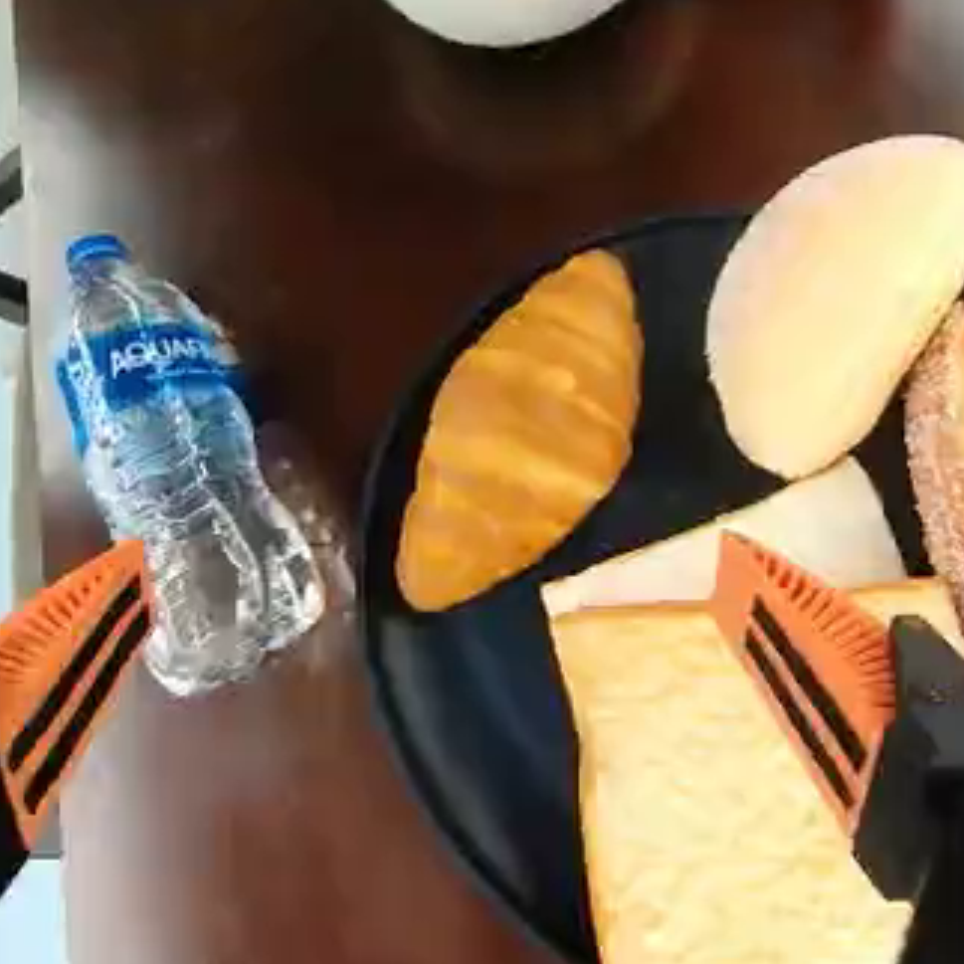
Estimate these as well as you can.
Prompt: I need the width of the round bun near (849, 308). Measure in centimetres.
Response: 6.0

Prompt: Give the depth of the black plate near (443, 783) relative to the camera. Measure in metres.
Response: 0.235

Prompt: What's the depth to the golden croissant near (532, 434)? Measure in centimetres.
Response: 23.1

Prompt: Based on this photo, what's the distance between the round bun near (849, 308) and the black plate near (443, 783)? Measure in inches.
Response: 7.7

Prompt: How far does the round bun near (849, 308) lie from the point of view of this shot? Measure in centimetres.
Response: 20.6

